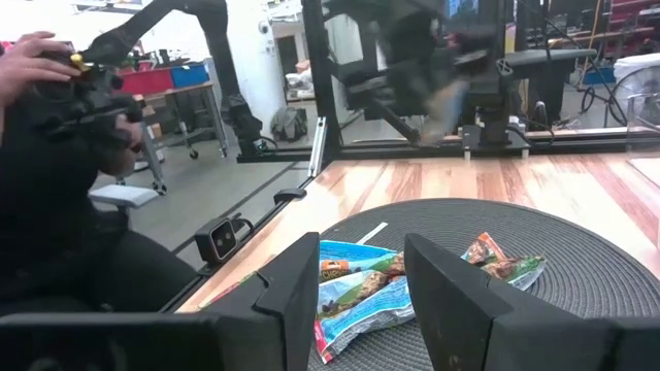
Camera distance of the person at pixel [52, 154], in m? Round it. Looks like 0.57m.
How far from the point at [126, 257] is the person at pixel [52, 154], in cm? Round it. Estimated: 23cm.
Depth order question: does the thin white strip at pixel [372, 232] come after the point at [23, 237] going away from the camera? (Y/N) N
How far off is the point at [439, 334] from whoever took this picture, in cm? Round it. Looks like 8cm.
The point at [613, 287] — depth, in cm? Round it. Maybe 31cm.
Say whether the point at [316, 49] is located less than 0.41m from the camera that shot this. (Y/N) N
